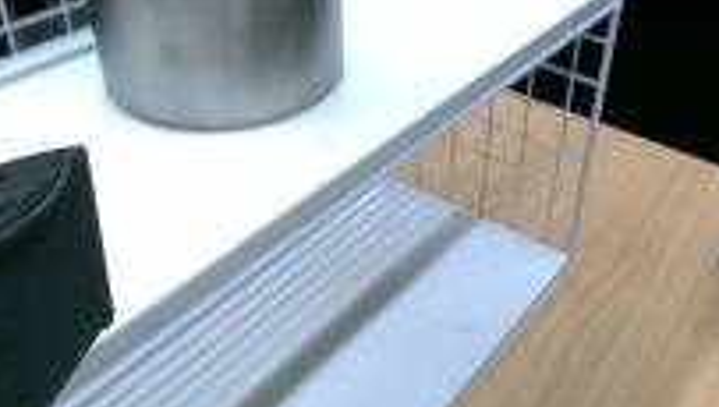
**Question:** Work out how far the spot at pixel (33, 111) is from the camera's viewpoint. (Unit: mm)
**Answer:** 271

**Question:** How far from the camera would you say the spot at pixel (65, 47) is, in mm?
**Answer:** 309

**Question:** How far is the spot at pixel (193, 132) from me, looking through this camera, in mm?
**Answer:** 260

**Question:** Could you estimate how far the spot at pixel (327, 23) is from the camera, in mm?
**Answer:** 263

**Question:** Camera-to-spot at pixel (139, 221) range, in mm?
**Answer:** 222

